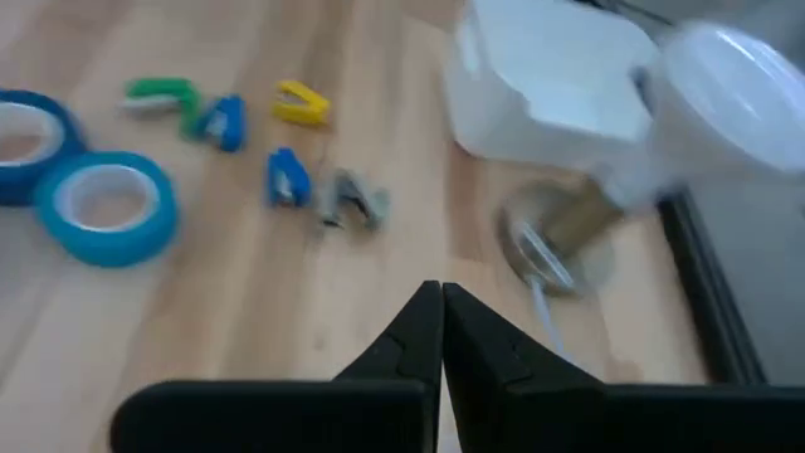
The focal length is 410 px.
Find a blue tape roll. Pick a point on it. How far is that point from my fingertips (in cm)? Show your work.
Where the fingertips would meet: at (442, 298), depth: about 10.9 cm
Blue tape roll: at (110, 247), depth: about 20.4 cm
Ahead = object depth - fingertip depth = 20.4 - 10.9 = 9.5 cm
Right of the fingertips: about -15.8 cm
Down from the fingertips: about -0.9 cm
Distance = sqrt(ahead^2 + right^2 + down^2) = sqrt(9.5^2 + (-15.8)^2 + (-0.9)^2) = 18.5 cm
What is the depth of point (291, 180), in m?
0.27
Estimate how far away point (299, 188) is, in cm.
26.6
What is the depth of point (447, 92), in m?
0.37
